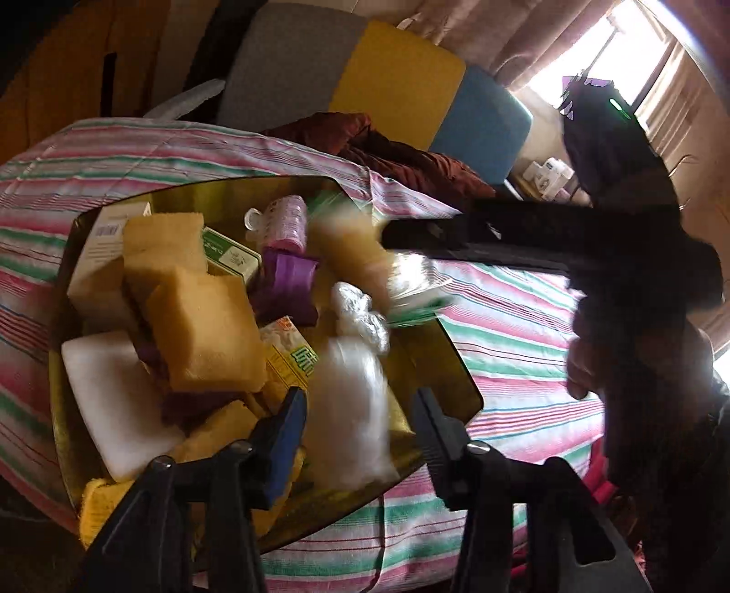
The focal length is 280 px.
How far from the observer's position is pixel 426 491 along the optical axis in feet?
0.590

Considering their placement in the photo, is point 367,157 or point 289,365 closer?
point 289,365

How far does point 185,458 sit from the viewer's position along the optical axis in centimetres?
9.1

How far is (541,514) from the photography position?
4.6 cm

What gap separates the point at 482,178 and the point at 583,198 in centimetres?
85.2

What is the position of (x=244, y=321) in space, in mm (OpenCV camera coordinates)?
(-65, 2, 151)

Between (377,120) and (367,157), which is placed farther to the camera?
(377,120)

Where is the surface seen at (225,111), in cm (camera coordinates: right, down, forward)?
(-45.0, -69.7, 67.1)

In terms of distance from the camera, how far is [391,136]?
807 millimetres

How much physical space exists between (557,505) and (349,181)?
42.6 cm

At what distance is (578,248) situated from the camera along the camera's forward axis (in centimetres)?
6.6

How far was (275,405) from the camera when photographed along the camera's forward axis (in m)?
0.154

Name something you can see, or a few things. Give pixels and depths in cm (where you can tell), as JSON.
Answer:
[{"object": "white foam block", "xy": [119, 402]}, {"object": "dark red cloth", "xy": [411, 155], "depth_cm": 54.1}, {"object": "gold tray", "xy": [456, 383], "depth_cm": 20.0}, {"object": "blurred clear plastic packet", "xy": [349, 411]}]

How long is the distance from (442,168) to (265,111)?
0.621m

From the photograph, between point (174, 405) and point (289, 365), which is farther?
point (289, 365)

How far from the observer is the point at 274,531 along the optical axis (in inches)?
4.20

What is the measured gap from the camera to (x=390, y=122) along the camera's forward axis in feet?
2.527

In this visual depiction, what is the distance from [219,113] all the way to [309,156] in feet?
2.129
